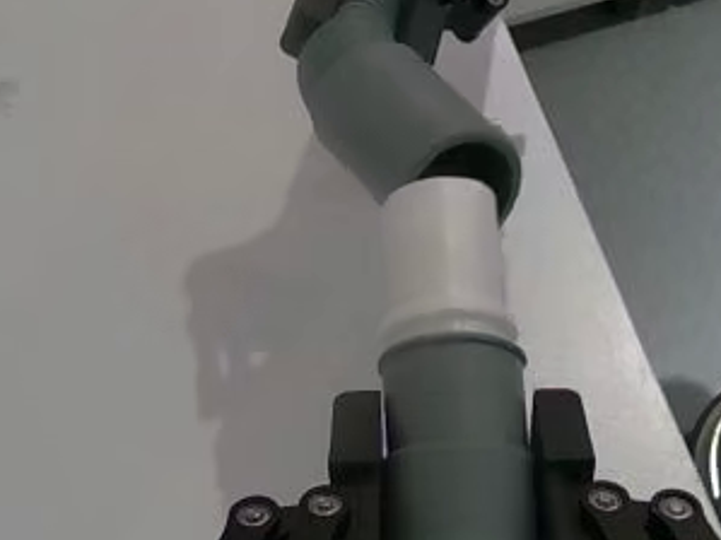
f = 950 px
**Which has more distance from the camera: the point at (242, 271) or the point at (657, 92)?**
the point at (657, 92)

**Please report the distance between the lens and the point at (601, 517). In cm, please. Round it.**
around 15 cm

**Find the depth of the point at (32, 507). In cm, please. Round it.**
around 28 cm

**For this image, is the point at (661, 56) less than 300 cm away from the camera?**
yes

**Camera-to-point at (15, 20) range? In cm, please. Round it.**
around 38 cm

